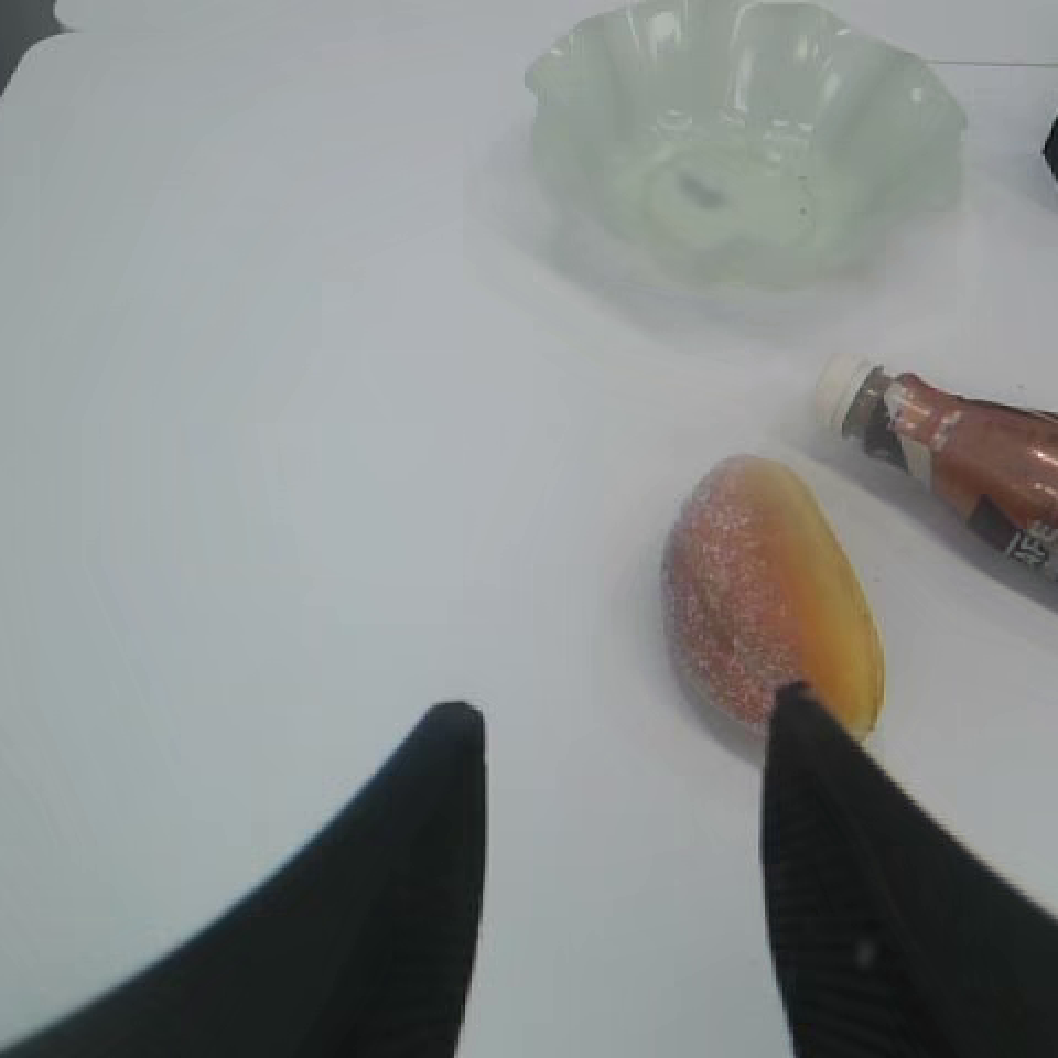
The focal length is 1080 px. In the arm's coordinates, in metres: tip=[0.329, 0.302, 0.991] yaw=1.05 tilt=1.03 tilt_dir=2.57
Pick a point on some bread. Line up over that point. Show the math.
Bread: pixel (763, 620)
Going straight down, the gripper lands: below the image
Offset right in the image ≈ 0.063 m
Offset up in the image ≈ 0.131 m
Image right, in the arm's axes = (cos(yaw), sin(yaw)) = (cos(1.05), sin(1.05)) = (0.498, 0.867)
Image up, in the arm's axes = (-sin(yaw), cos(yaw)) = (-0.867, 0.498)
Move = offset right · image right + offset up · image up = 0.063 · (0.498, 0.867) + 0.131 · (-0.867, 0.498) = (-0.082, 0.120) m
Goal = tip + move = (0.329, 0.302) + (-0.082, 0.120) = (0.247, 0.422) m
Length of the move = √((-0.082)² + 0.120²) = 0.145 m
Lined up before the move (within 0.02 m)? 0.145 ≥ 0.02, so no
